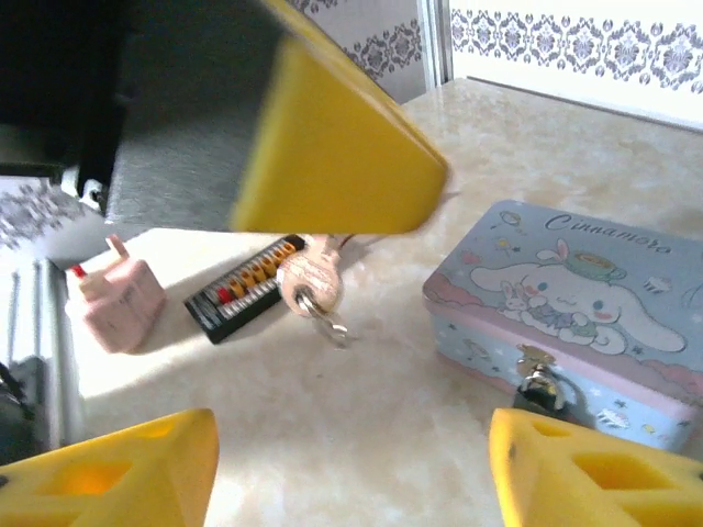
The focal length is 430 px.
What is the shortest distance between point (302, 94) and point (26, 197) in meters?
0.664

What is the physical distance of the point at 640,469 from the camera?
0.227 ft

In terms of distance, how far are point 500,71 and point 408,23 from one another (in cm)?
18.3

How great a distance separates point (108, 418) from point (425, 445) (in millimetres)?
281

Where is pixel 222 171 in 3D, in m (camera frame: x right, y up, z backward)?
(-0.024, 0.018, -0.079)

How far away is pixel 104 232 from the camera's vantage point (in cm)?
64.7

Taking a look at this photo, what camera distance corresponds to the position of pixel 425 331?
0.377m

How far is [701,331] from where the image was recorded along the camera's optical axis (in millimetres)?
238

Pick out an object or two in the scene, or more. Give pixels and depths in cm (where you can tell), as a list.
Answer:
- padlock (540, 387): 27.8 cm
- blue box (571, 296): 27.6 cm
- key (316, 296)

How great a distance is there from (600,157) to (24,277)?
2.528 feet

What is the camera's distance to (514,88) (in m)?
0.689

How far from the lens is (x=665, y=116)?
0.527 m

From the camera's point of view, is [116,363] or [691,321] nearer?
[691,321]

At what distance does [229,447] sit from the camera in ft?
1.103

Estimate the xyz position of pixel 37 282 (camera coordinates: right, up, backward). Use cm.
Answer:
(-42.7, -2.0, -58.2)

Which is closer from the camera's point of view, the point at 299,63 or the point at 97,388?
the point at 299,63

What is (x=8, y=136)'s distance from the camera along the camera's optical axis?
0.305 ft

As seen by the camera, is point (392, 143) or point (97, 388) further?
point (97, 388)
